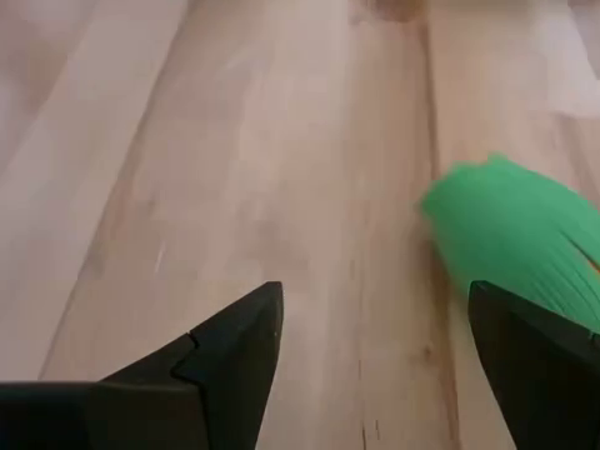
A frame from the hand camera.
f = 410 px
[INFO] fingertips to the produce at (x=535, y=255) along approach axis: 0.8 in
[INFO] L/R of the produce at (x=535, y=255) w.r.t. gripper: Right
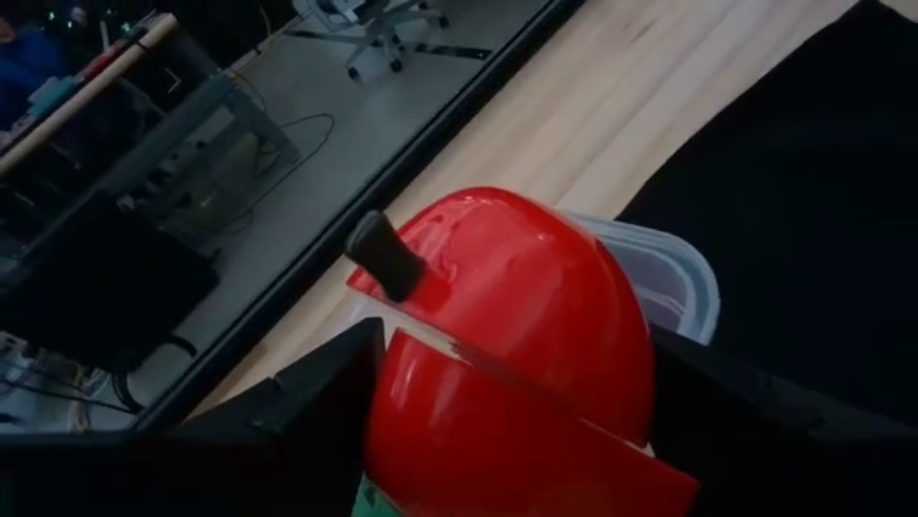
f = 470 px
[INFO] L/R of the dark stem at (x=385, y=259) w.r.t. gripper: Left
